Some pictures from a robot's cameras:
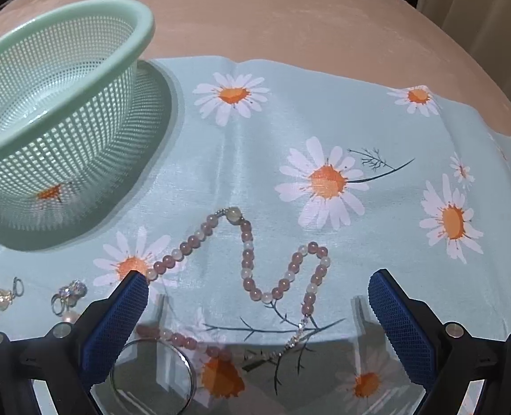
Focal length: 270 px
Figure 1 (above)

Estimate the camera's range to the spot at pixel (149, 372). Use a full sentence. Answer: Along the camera's viewing axis, the spot at pixel (149, 372) is 0.111 m out.
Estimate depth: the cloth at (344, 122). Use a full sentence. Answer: From the lens, the cloth at (344, 122) is about 0.198 m away.
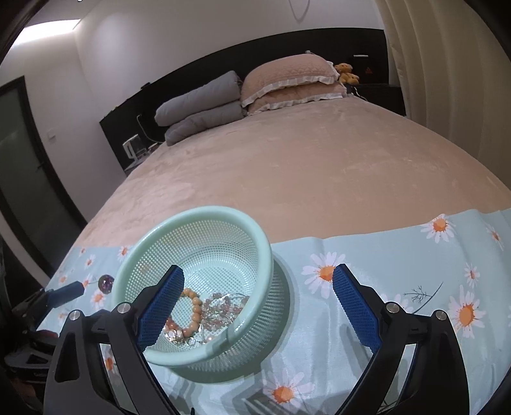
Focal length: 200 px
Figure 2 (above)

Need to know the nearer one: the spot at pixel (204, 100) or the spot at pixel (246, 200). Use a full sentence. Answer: For the spot at pixel (204, 100) versus the spot at pixel (246, 200), closer to the camera is the spot at pixel (246, 200).
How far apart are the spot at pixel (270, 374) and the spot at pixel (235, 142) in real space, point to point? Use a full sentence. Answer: The distance from the spot at pixel (270, 374) to the spot at pixel (235, 142) is 0.743 m.
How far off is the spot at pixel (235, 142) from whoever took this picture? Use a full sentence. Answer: Along the camera's viewing axis, the spot at pixel (235, 142) is 0.752 m out.
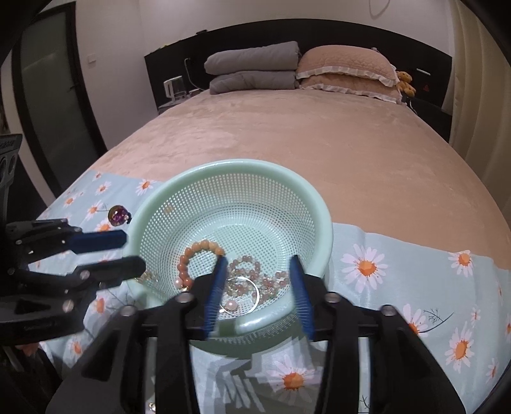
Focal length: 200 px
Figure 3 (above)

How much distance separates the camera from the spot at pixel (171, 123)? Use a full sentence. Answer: Looking through the camera, the spot at pixel (171, 123) is about 0.741 m away.
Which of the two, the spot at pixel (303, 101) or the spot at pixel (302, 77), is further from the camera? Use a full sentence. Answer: Of the two, the spot at pixel (303, 101) and the spot at pixel (302, 77), the farther is the spot at pixel (302, 77).
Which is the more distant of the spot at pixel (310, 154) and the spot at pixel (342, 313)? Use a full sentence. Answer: Of the pair the spot at pixel (310, 154) and the spot at pixel (342, 313), the one farther out is the spot at pixel (310, 154).
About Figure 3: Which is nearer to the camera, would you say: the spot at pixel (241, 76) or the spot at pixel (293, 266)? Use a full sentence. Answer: In the comparison between the spot at pixel (241, 76) and the spot at pixel (293, 266), the closer to the camera is the spot at pixel (293, 266).
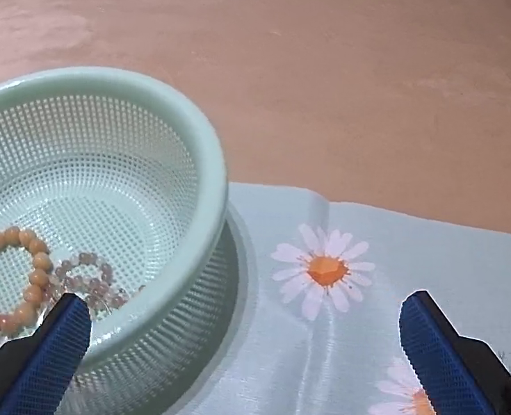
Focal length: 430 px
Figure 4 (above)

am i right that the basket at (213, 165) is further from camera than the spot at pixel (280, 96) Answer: Nope
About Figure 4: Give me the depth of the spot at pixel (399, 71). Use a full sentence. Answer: The distance between the lens and the spot at pixel (399, 71) is 0.410 m.
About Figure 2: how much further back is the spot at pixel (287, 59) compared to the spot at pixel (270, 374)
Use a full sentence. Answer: The distance from the camera to the spot at pixel (287, 59) exceeds that to the spot at pixel (270, 374) by 0.912 m.
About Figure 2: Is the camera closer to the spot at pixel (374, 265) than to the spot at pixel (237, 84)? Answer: Yep
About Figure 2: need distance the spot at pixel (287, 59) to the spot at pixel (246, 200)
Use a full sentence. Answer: The distance from the spot at pixel (287, 59) to the spot at pixel (246, 200) is 1.220 m.
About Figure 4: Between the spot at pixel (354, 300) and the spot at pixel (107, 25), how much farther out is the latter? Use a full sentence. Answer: The depth of the spot at pixel (107, 25) minus the depth of the spot at pixel (354, 300) comes out to 0.246 m.
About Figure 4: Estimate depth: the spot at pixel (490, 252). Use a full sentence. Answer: The spot at pixel (490, 252) has a depth from the camera of 0.253 m.
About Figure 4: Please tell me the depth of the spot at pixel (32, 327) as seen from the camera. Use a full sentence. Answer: Measured from the camera, the spot at pixel (32, 327) is 0.217 m away.
